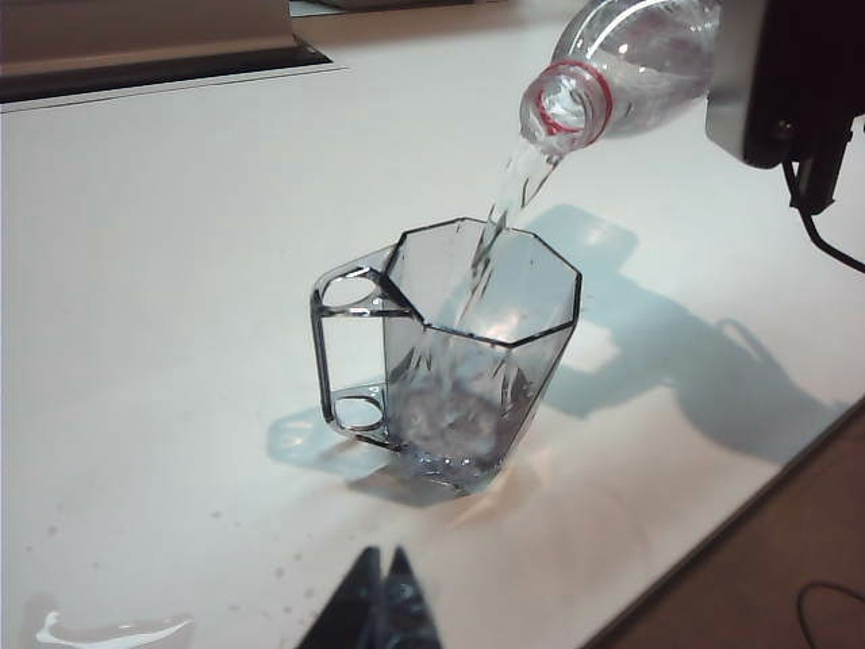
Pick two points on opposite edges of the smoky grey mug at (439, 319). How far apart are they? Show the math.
Physical size ~ 11.1 cm
Opposite edges: (374, 444), (487, 230)
Apparent size = sqrt((487 - 374)**2 + (444 - 230)**2) = 242 px
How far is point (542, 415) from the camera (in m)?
0.328
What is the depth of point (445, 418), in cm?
25.7
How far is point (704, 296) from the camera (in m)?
0.430
